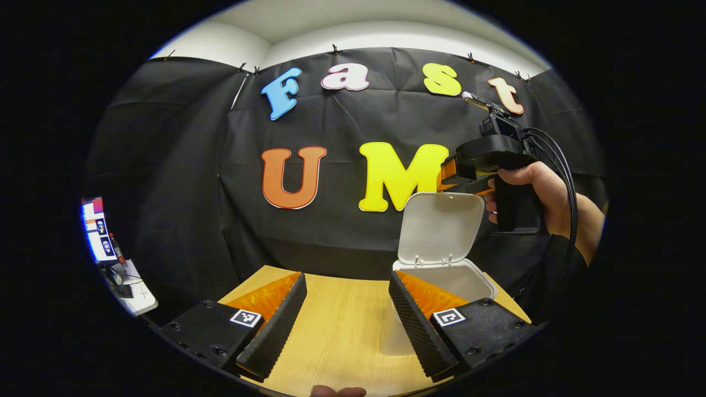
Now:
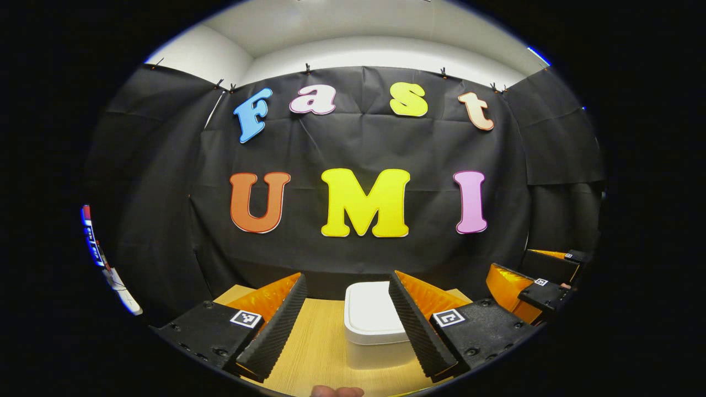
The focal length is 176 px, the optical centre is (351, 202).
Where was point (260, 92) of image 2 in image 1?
[288, 72]
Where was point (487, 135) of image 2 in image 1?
[518, 119]
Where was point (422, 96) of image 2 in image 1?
[454, 77]
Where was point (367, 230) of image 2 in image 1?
[406, 205]
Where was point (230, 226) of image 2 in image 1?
[261, 204]
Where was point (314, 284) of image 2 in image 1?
[348, 263]
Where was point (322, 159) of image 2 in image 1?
[360, 133]
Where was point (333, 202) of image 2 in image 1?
[372, 176]
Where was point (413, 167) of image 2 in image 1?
[451, 143]
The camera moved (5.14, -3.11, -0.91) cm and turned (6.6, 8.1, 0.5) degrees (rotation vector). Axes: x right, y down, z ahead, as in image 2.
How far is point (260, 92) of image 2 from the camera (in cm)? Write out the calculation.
In image 1: (288, 72)
Lens distortion: too large to triangulate
Depth by eye: about 61.9 cm
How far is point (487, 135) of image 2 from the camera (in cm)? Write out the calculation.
In image 1: (518, 119)
Lens distortion: too large to triangulate
Depth by eye: about 57.5 cm
